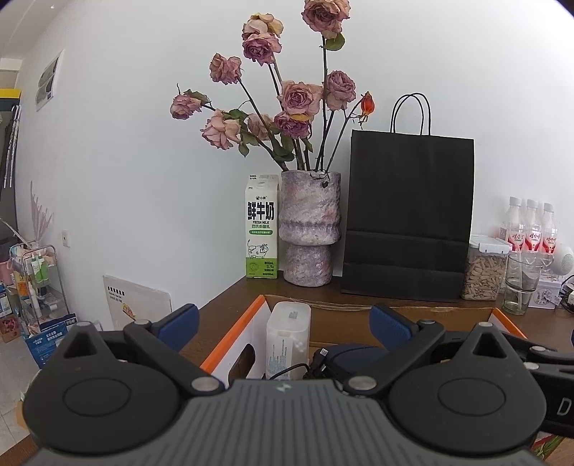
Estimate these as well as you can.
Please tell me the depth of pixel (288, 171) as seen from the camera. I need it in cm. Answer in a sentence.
In camera coordinates, pixel (288, 171) has a depth of 53.0 centimetres.

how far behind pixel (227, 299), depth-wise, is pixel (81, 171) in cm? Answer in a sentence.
Relative to the camera, pixel (81, 171) is deeper than pixel (227, 299) by 42.2 centimetres.

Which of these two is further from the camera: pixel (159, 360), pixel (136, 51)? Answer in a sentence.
Of pixel (159, 360) and pixel (136, 51), the more remote from the camera is pixel (136, 51).

